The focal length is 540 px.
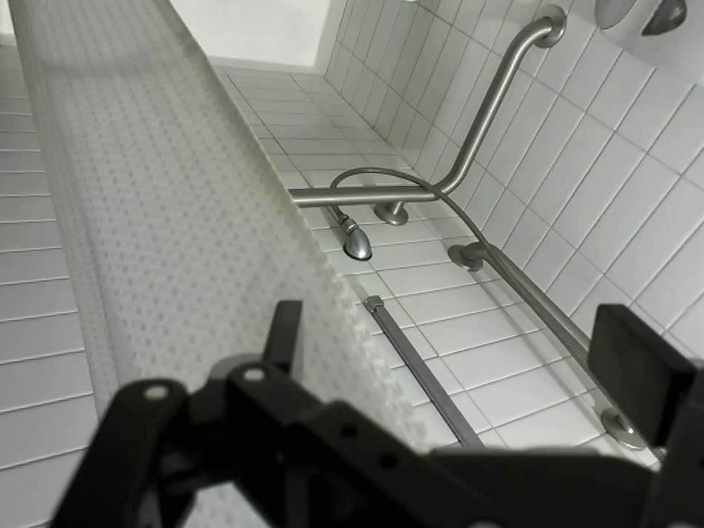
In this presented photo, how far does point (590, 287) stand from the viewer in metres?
1.104

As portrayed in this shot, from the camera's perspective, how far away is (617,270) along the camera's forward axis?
1053 millimetres

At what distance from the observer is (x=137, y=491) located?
0.267ft

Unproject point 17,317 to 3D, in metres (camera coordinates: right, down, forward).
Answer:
(-0.472, 0.076, 0.758)

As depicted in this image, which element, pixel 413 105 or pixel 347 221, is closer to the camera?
pixel 347 221

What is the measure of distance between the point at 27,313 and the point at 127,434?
79.6 cm

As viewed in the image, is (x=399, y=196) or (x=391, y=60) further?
(x=391, y=60)

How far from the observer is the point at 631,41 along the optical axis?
2.861ft

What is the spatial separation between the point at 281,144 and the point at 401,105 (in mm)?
387

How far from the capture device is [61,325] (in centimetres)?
76.7

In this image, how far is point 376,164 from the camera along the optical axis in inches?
57.91

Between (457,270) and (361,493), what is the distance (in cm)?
111.7

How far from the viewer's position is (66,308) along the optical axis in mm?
792

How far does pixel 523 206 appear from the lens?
4.016ft

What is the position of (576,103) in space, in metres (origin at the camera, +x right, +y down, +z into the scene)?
(0.454, -0.325, 1.094)

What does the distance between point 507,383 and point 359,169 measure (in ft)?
2.040

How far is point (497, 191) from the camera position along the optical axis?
128.0 centimetres

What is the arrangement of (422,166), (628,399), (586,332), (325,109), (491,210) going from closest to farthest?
(628,399), (586,332), (491,210), (422,166), (325,109)

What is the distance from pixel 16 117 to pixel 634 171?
125.3cm

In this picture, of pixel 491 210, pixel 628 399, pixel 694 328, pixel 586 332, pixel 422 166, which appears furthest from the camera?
pixel 422 166

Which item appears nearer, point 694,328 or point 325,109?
point 694,328

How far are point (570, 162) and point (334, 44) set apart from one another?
1.023 m

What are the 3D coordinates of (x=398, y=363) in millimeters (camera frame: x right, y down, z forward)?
(79, 168, 910)
